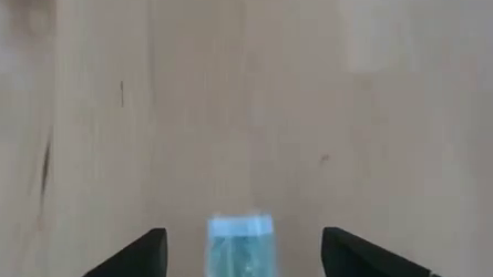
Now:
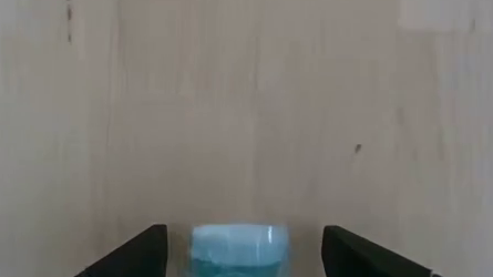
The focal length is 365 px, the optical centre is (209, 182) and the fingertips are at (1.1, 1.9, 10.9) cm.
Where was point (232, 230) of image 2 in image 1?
[231, 222]
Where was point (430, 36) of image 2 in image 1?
[371, 74]
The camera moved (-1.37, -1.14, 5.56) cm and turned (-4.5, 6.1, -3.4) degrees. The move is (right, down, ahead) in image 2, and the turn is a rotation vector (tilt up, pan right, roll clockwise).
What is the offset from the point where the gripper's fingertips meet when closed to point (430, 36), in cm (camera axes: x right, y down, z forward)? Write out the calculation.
Same point in image 1: (371, 74)
Lens distortion: small
Corrected for the turn = (371, 74) rotated by (4.5, -6.1, 3.4) degrees = (337, 56)
Disparity in x = 337 - 430 = -93 px
Pixels from centre = 337 - 209 = 128 px
Depth = (focal length × move right - pixels from centre × move ahead) / disparity = (365 × (-1.37) - 128 × 5.56) / (-93) = (-500.05 - 711.68) / (-93) = -1211.73 / (-93) = 13.0 cm
Right of the camera ≈ 8.0 cm
Down from the camera ≈ -5.3 cm
From the fingertips = (right, down, depth) - fingertips = (8.0, -5.3, 13.0) - (1.1, 1.9, 10.9) = (6.9, -7.2, 2.1) cm
If I closed now, would that point be between the fingertips? no
